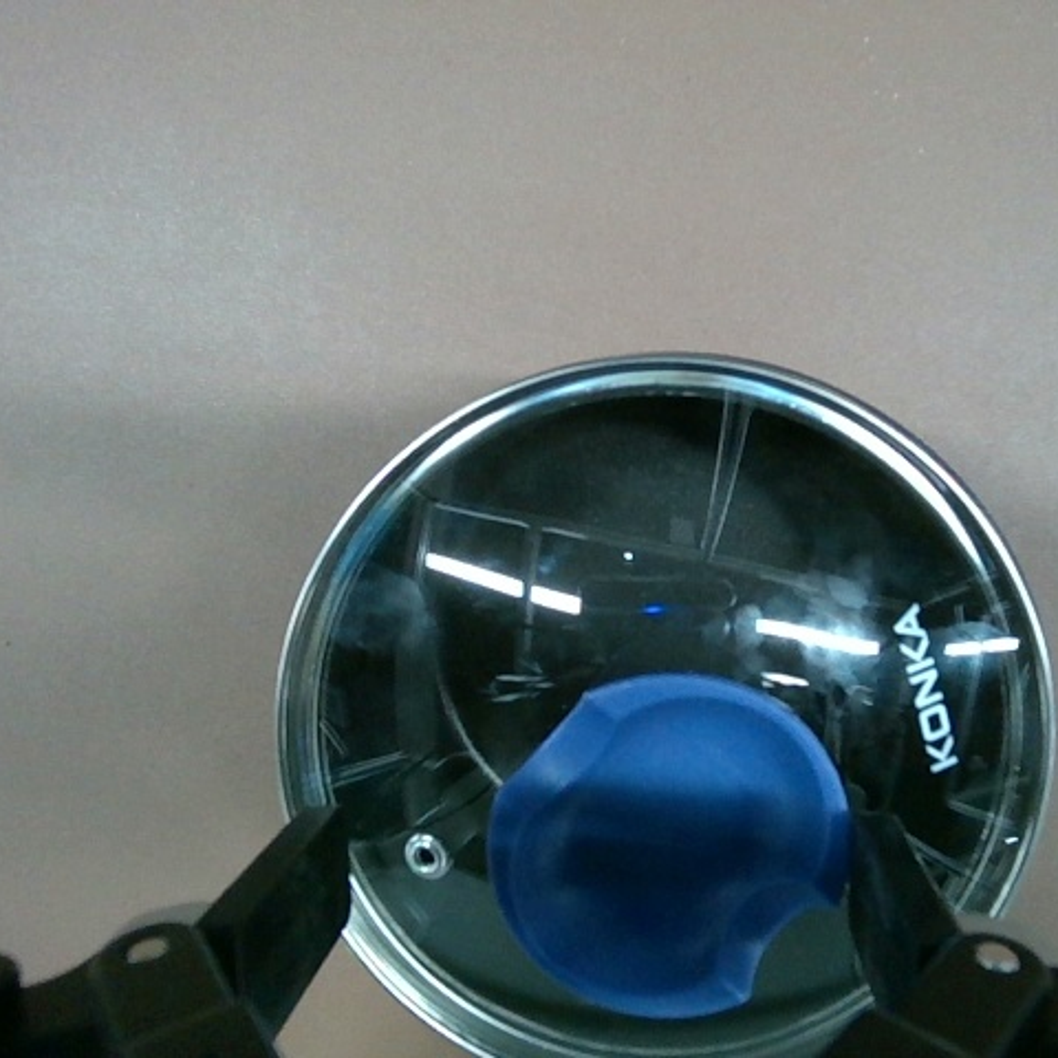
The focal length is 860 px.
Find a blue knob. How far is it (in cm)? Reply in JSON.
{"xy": [671, 845], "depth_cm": 14.1}
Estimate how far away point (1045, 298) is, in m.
0.254
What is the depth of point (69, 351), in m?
0.264
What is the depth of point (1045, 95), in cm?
24.7
